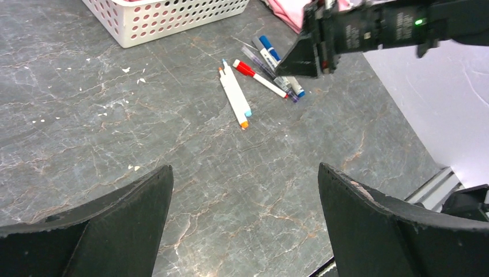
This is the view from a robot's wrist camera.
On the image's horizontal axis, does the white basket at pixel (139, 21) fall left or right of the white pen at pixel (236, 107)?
left
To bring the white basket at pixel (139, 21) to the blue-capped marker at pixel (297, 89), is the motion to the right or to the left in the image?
right
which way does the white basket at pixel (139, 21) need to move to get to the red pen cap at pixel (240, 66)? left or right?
right
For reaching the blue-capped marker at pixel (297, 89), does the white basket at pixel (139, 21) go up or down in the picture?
down
